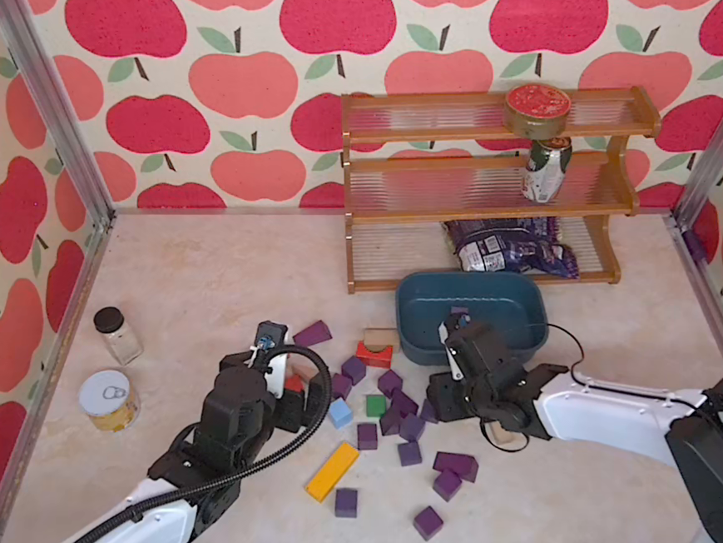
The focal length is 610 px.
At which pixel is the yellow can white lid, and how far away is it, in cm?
(106, 396), 91.3 cm
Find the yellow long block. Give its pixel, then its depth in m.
(339, 461), 0.901 m
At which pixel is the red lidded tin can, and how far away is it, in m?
(532, 110), 0.911 m
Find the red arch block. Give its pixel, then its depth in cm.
(382, 360), 99.6 cm
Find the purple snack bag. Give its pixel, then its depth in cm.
(480, 244), 108.9 cm
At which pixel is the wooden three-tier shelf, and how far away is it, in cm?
(528, 178), 100.1 cm
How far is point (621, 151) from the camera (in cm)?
105.3
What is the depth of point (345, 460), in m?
0.900
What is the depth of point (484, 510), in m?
0.866
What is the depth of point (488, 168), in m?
1.192
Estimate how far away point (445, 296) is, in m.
1.083
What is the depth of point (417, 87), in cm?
106.6
